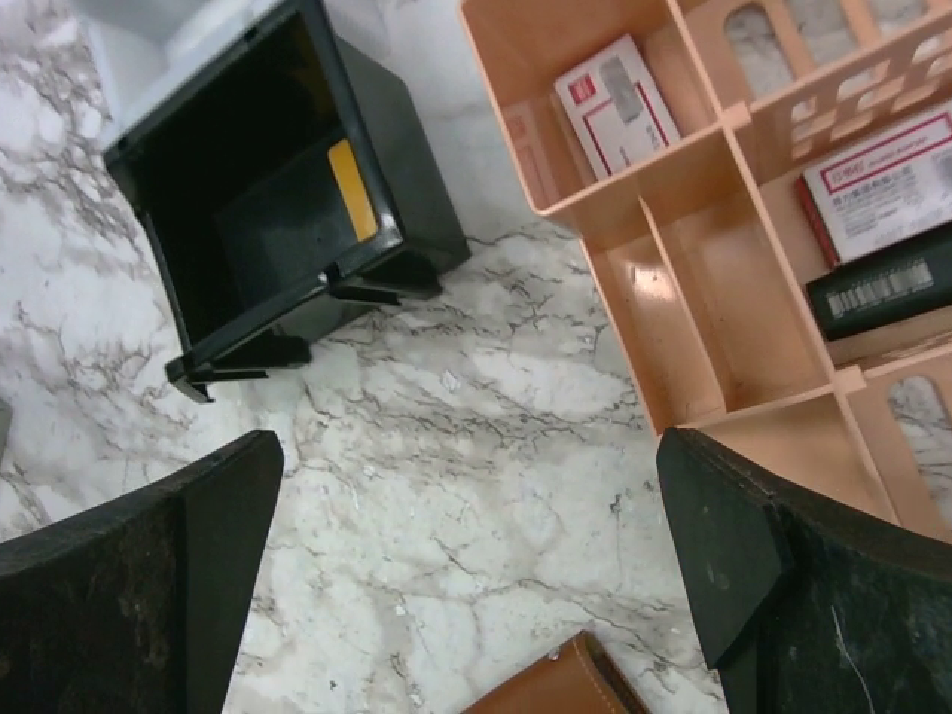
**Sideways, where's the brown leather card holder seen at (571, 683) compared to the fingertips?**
Right by 38 mm.

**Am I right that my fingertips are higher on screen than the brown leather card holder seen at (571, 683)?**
Yes.

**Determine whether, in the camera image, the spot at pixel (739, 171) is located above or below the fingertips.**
Above.

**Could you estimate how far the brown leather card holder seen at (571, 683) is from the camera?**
277 mm.

